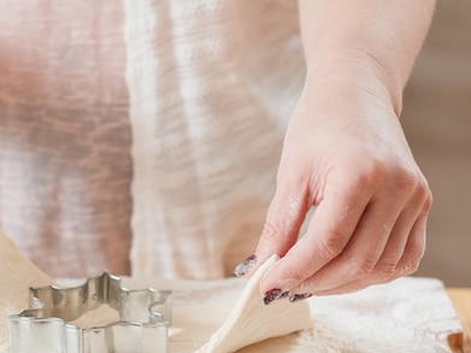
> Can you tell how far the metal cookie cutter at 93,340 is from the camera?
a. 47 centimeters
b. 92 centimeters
b.
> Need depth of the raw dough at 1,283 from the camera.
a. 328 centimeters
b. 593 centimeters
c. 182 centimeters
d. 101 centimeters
d.
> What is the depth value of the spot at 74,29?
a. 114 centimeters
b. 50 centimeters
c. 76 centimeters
a.
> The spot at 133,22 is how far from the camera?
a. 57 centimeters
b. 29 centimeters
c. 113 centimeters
c.
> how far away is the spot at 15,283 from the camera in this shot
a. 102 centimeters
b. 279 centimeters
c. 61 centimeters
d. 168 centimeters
a.
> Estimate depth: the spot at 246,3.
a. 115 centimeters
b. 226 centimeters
a.
